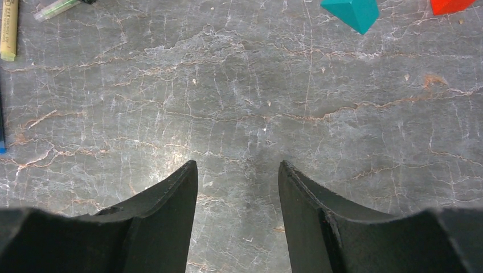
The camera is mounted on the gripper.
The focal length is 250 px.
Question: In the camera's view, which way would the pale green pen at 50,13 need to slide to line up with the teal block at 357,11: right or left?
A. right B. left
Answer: A. right

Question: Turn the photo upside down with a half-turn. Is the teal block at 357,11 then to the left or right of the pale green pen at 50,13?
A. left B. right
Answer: A. left

